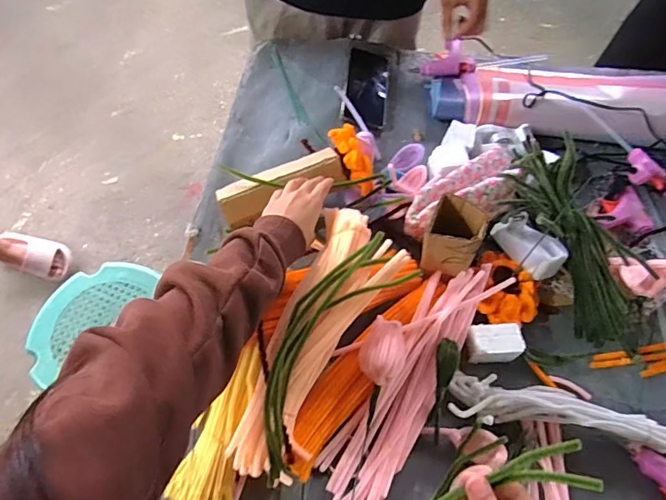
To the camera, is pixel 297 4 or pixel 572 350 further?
pixel 297 4

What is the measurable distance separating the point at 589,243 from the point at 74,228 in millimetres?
1495

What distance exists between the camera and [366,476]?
0.511 m

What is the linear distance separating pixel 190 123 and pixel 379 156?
3.974ft

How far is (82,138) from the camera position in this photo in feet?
5.484

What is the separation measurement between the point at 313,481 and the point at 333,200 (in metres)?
0.392

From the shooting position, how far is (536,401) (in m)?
0.546

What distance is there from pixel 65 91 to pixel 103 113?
19.4cm

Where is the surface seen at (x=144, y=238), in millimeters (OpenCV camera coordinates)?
(-637, -40, 1536)

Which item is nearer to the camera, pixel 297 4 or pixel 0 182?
pixel 297 4

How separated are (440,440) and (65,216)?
1.463 m

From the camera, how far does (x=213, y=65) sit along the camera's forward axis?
6.004ft

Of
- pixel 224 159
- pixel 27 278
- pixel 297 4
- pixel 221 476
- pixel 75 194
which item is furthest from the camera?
pixel 75 194

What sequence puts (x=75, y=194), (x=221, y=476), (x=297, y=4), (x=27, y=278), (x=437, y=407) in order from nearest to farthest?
(x=221, y=476)
(x=437, y=407)
(x=297, y=4)
(x=27, y=278)
(x=75, y=194)

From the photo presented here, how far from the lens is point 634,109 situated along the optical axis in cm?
72.5

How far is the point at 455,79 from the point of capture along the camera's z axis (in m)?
0.818

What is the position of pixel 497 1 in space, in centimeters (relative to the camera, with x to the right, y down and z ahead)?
(77.4, -116.4, 214.8)

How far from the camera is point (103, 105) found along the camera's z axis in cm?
176.4

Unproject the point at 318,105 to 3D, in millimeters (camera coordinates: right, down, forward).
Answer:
(-25, -250, 790)

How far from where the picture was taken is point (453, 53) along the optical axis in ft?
2.823

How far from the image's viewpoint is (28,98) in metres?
1.746

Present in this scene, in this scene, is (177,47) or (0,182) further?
(177,47)

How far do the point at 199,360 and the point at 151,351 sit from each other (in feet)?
0.130
